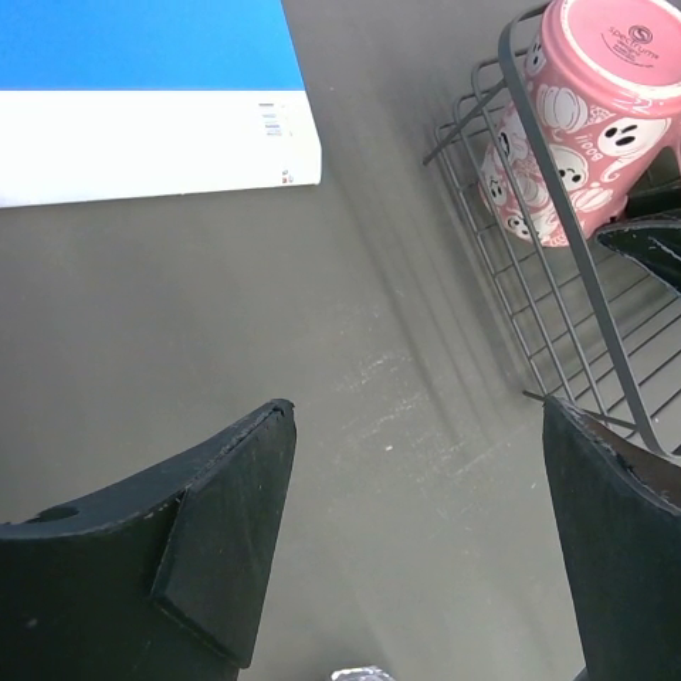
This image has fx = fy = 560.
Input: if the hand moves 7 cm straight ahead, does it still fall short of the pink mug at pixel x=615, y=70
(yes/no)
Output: Yes
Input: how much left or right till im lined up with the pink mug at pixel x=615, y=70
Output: Right: 8.8 cm
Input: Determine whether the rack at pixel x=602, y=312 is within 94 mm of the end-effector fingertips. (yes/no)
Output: No
